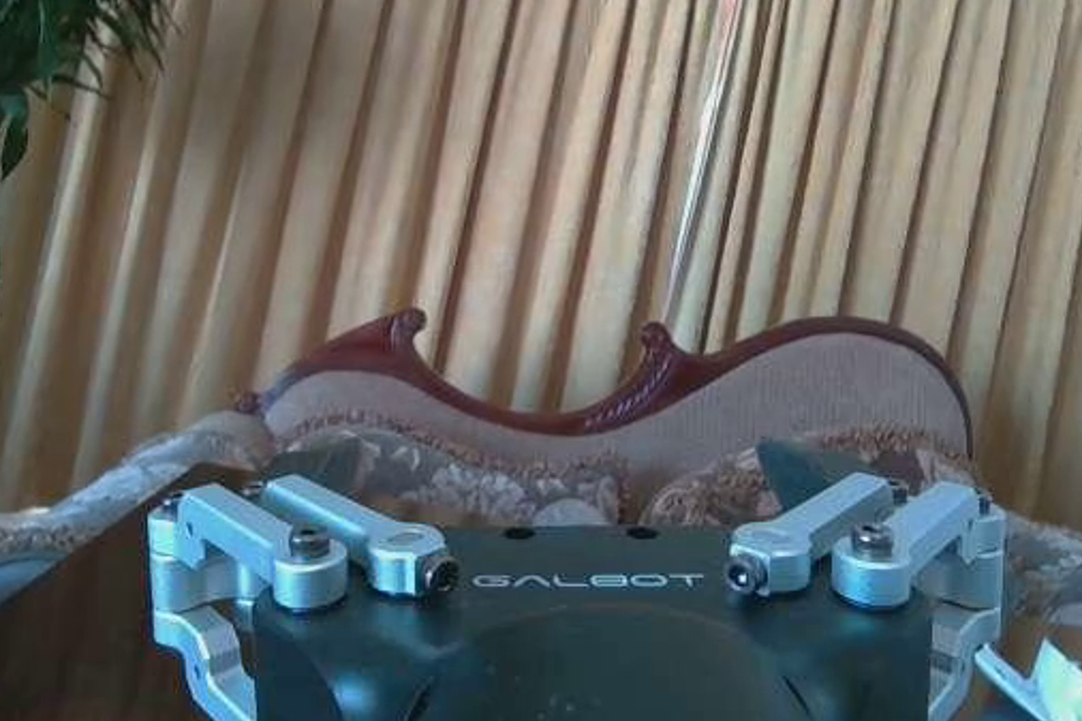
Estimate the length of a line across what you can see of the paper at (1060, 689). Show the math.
Physical span: about 4.2 cm
Edges: (1037, 718), (1078, 669)
Span in pixels = sqrt((1078 - 1037)^2 + (718 - 669)^2) = 64 px
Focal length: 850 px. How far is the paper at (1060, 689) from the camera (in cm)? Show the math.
Distance from the camera = focal length * physical span / span in pixels = 850 * 4.2 / 64 = 55.8 cm
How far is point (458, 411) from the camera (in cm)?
189.1
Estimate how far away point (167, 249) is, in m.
2.419
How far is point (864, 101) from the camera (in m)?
2.576
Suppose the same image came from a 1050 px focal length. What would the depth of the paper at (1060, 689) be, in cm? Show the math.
Distance from the camera = focal length * physical span / span in pixels = 1050 * 4.2 / 64 = 68.9 cm
